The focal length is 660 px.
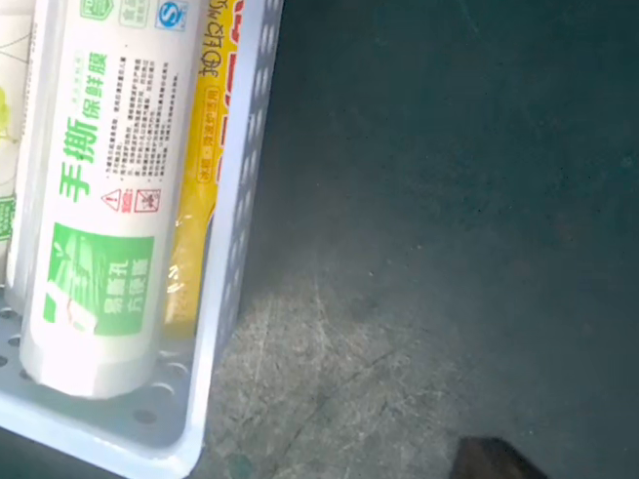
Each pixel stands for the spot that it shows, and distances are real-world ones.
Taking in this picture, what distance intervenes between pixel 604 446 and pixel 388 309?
0.080 metres

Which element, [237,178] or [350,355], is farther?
[350,355]

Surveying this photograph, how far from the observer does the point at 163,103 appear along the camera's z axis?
19.1 cm

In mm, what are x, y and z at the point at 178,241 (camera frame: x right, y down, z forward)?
(-46, 1, 215)

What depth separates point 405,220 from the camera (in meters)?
0.273

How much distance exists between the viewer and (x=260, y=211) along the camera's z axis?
0.277m

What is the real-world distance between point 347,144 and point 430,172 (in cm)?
3.1

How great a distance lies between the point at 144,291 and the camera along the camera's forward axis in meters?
0.209

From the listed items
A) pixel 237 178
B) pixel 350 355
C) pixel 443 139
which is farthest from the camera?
pixel 350 355

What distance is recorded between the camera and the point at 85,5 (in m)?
0.177

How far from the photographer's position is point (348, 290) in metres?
0.282

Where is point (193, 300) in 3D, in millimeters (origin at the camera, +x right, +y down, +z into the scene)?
(-43, 19, 226)

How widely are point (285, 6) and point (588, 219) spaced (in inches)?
4.98

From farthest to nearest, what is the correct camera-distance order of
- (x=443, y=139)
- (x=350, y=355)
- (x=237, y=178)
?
(x=350, y=355) > (x=443, y=139) > (x=237, y=178)

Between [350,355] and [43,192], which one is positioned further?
[350,355]

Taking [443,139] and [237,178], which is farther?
[443,139]

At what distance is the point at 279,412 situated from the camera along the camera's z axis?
0.296 metres

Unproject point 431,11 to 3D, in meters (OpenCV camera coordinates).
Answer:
(0.039, -0.079, 0.255)

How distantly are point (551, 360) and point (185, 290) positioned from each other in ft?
0.446

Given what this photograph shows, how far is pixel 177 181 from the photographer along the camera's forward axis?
20.7 centimetres

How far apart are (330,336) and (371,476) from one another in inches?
2.13

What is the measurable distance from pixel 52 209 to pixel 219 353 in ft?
0.216

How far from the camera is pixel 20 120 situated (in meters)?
0.241
